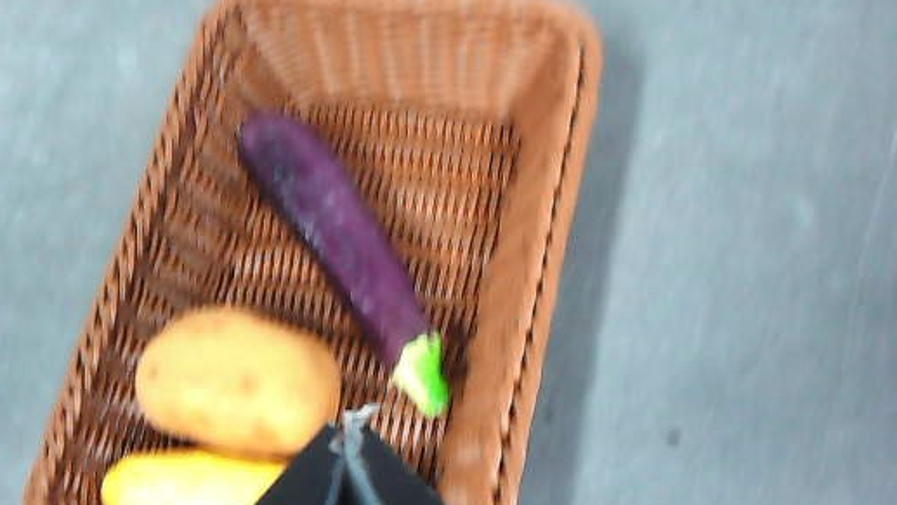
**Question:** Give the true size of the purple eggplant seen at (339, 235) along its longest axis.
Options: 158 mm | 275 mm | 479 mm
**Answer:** 158 mm

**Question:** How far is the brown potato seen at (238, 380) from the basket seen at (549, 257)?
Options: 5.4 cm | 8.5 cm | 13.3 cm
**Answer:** 13.3 cm

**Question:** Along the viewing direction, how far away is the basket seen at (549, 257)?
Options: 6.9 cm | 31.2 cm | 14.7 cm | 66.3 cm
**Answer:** 31.2 cm

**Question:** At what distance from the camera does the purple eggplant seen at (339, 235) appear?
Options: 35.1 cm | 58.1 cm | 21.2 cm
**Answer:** 35.1 cm

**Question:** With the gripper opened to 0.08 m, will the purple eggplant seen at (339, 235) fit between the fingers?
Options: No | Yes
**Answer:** Yes

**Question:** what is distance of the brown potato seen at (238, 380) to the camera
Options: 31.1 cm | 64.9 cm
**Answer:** 31.1 cm

